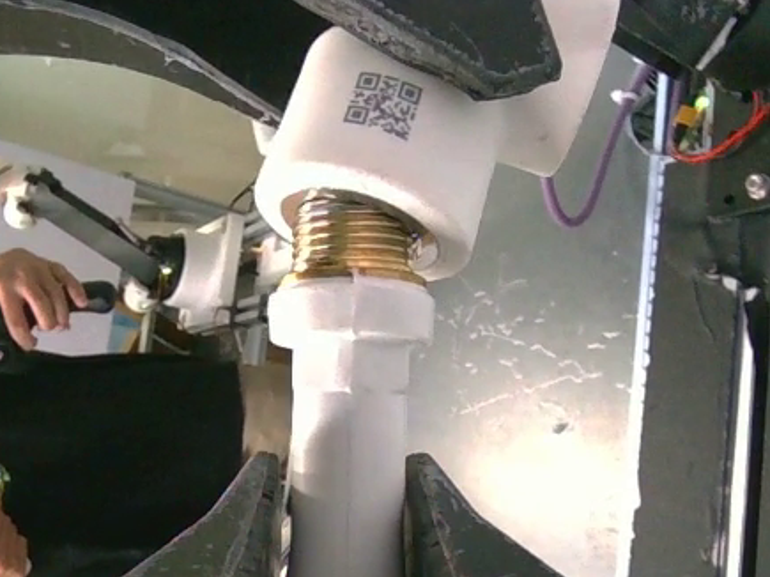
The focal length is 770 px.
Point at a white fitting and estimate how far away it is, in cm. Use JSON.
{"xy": [390, 137], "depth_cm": 11.3}
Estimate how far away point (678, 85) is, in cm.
50.6
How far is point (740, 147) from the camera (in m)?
0.449
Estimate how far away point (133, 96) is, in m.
1.936
